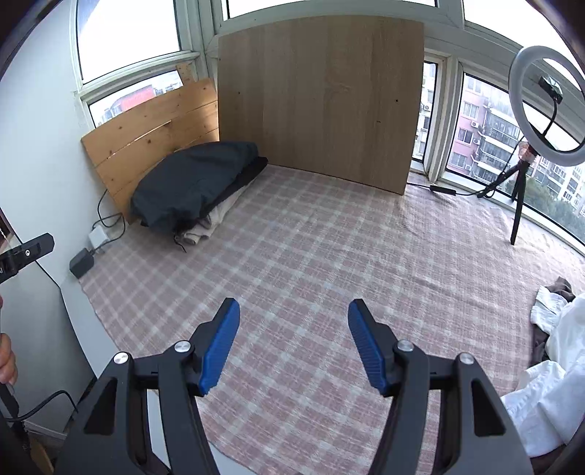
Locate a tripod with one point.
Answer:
[520,198]

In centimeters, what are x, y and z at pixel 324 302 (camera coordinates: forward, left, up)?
(29.7, -4.3, -7.9)

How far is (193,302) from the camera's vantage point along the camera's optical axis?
31.0cm

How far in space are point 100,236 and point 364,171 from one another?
65.6cm

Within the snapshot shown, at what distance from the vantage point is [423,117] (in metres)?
0.464

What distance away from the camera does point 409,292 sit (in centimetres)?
29.0

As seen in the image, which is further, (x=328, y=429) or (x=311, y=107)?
(x=311, y=107)

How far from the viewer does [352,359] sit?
23.8 centimetres

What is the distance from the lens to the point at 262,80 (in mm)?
448

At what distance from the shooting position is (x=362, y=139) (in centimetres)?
44.5

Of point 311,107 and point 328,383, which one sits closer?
point 328,383

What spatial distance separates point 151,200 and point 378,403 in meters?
0.498

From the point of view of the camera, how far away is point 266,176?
55.0cm

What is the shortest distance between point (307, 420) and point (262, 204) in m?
0.399

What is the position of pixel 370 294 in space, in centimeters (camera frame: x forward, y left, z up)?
(29.8, -10.8, -6.9)

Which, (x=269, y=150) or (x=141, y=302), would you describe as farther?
(x=269, y=150)

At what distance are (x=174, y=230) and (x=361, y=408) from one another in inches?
15.45

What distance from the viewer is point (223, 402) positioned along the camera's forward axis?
0.210m
